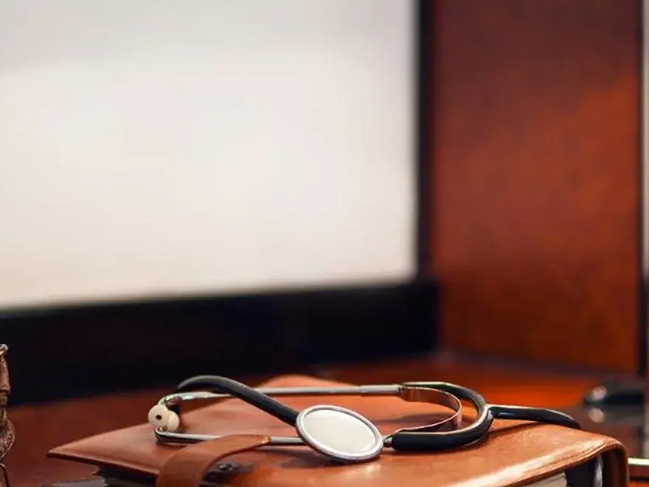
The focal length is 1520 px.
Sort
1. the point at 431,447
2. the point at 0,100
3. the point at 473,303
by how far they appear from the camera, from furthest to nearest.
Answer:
the point at 473,303, the point at 0,100, the point at 431,447

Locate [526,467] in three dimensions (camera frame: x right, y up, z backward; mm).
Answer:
(120, -133, -909)

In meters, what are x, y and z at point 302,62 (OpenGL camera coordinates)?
(-0.02, 0.19, -1.63)

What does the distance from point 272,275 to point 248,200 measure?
0.09 meters

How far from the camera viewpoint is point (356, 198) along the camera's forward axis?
1.69m

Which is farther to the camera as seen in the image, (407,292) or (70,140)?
(407,292)

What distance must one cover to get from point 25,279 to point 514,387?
1.58 feet

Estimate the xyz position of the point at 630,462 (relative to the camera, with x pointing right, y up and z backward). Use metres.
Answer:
(0.22, -0.16, -1.11)

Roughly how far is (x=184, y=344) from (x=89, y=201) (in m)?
0.17

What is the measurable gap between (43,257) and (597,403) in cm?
53

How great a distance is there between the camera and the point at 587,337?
1616mm

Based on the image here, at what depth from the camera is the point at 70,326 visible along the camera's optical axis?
1438 mm

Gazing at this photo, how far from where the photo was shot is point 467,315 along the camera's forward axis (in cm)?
173

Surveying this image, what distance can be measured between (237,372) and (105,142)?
0.28m

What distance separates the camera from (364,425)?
0.96 m

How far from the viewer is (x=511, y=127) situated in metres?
1.68

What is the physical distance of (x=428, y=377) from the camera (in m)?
1.57

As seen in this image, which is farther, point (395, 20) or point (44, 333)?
point (395, 20)

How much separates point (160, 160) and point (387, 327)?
1.14ft

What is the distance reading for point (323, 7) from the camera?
1.65m

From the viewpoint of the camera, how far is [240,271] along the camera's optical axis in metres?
1.60

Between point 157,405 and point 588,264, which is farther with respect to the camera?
point 588,264

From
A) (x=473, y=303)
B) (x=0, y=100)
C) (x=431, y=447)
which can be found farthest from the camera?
(x=473, y=303)
